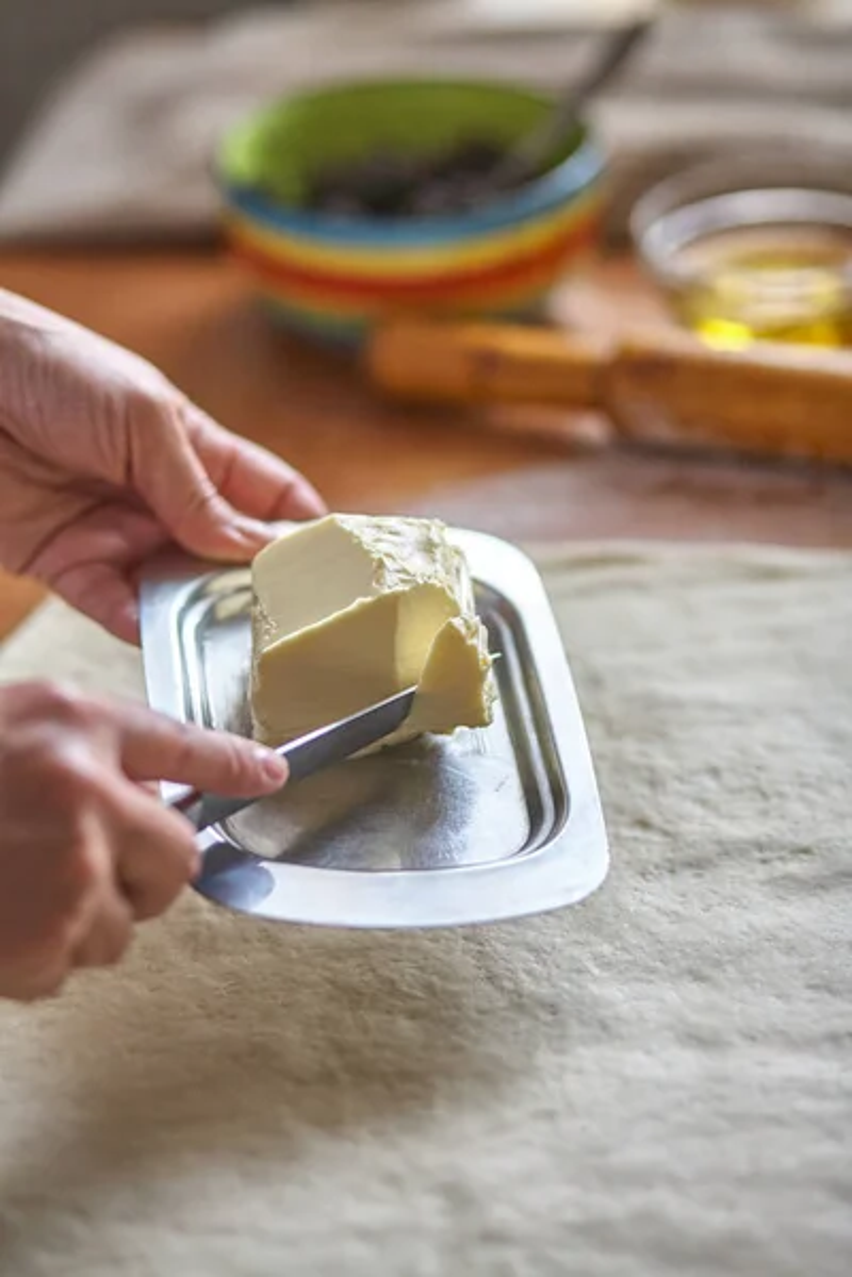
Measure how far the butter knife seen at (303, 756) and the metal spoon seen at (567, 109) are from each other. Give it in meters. It's about 0.429 m.
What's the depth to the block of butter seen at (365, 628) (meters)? 0.787 m.
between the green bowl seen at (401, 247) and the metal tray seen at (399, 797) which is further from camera That's the green bowl.
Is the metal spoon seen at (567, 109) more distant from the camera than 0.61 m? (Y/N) Y
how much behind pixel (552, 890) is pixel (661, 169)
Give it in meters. My estimate is 0.437 m.
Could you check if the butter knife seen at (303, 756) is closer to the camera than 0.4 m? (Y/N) N
